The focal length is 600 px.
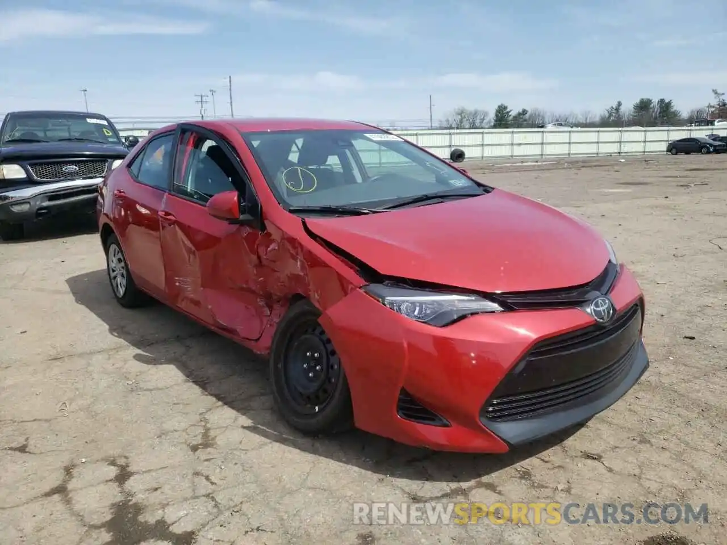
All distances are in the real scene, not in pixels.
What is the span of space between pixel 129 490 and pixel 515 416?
66.4 inches

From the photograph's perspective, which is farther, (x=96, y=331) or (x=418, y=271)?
(x=96, y=331)

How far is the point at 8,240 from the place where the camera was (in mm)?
9148

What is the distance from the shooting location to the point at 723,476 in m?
2.56

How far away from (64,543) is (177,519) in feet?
1.36

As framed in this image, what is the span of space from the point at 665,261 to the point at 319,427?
16.3 ft

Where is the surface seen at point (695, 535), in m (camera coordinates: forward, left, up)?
(2.21, -1.22, -0.97)

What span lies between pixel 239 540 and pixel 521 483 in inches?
46.8

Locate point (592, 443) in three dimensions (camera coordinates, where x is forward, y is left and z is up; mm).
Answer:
(2869, -1096, -816)

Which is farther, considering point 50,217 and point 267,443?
point 50,217

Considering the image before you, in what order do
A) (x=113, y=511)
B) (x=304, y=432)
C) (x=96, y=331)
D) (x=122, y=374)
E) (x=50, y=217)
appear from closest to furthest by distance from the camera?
(x=113, y=511)
(x=304, y=432)
(x=122, y=374)
(x=96, y=331)
(x=50, y=217)

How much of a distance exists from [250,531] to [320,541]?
0.94ft

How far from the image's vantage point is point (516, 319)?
2395 millimetres

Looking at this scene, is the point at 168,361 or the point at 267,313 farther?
the point at 168,361

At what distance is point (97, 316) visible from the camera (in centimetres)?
518

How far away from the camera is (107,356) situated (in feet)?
14.0

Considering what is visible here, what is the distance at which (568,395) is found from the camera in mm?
2545

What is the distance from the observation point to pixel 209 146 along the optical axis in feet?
12.8

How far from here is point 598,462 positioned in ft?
8.87

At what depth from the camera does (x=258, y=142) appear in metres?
3.64

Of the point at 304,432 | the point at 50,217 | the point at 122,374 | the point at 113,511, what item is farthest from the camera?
the point at 50,217

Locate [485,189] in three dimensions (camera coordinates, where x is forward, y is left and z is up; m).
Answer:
(3.89, -0.79, 0.54)

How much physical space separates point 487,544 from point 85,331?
149 inches
